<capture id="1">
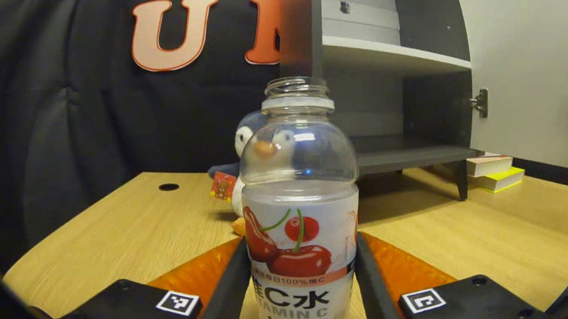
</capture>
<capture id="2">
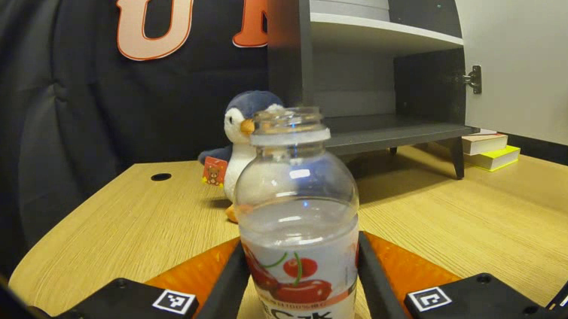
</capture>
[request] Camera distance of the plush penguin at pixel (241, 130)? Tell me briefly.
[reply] The camera is 37.9 cm from the plush penguin at pixel (241, 130).
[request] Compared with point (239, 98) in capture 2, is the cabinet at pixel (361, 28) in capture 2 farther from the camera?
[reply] no
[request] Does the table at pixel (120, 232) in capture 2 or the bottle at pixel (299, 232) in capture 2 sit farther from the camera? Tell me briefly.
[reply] The table sits farther back.
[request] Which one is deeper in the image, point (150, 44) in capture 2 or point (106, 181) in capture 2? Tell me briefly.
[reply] point (106, 181) in capture 2
